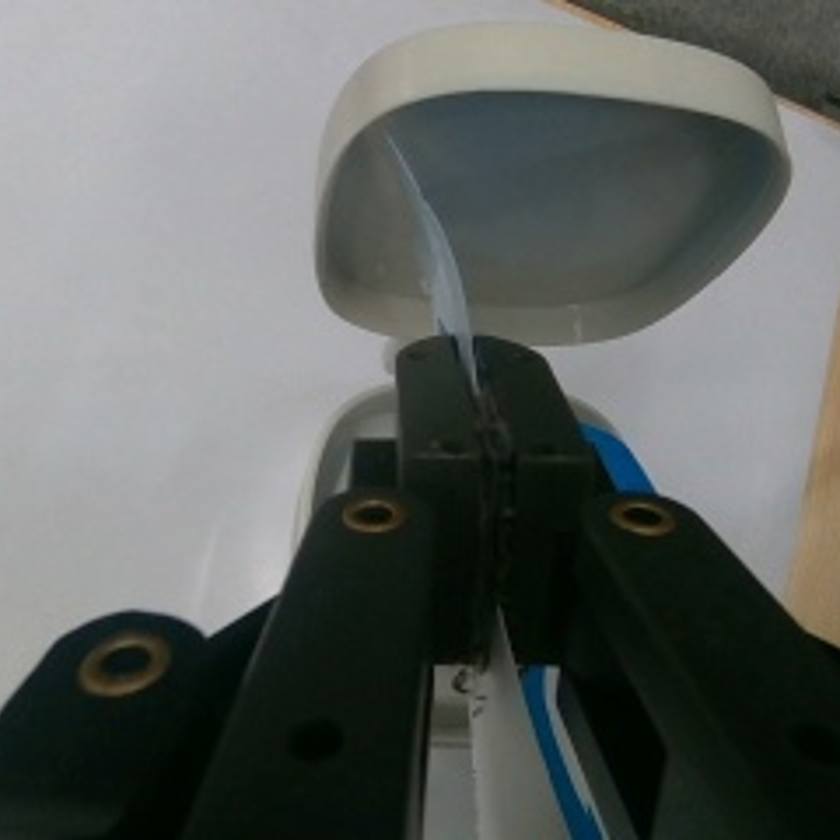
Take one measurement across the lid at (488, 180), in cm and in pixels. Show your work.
Actual size ≈ 7.2 cm
Opposite edges: (320, 169), (777, 199)
Apparent size = √((777 − 320)² + (199 − 169)²) = 458 px
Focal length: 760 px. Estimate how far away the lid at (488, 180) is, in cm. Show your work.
Depth = focal length × actual size ÷ apparent size = 760 × 7.2 ÷ 458 = 11.9 cm
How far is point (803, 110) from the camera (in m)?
0.350
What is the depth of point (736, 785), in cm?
5.0
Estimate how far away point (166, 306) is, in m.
0.270
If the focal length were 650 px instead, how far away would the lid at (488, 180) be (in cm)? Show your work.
Depth = focal length × actual size ÷ apparent size = 650 × 7.2 ÷ 458 = 10.2 cm
